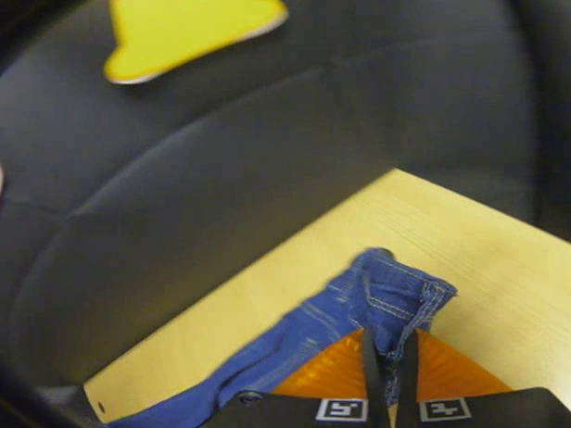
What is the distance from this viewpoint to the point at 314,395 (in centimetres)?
8.0

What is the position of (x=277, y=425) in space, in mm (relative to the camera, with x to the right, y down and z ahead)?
(-10, 66, 57)

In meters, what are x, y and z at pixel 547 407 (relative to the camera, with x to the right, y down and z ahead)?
(0.065, 0.063, 0.030)

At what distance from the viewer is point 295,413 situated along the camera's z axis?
6.3 centimetres

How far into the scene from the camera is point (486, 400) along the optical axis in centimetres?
4.7

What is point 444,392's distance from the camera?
6.5cm

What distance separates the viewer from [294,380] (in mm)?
92

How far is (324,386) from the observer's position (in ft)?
0.276

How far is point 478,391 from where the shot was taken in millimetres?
59

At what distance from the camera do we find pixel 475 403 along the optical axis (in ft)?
0.158

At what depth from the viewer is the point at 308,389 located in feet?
0.275
